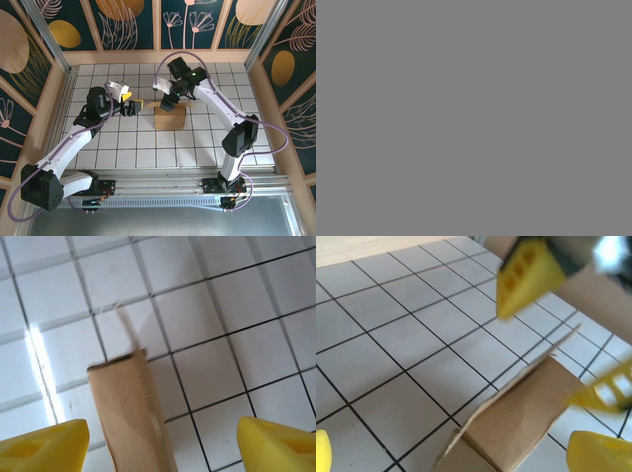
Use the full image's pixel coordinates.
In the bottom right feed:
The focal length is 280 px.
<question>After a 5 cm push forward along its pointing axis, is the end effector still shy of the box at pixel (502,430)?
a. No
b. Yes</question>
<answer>b.</answer>
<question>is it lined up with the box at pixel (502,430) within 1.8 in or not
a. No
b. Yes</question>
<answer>a.</answer>
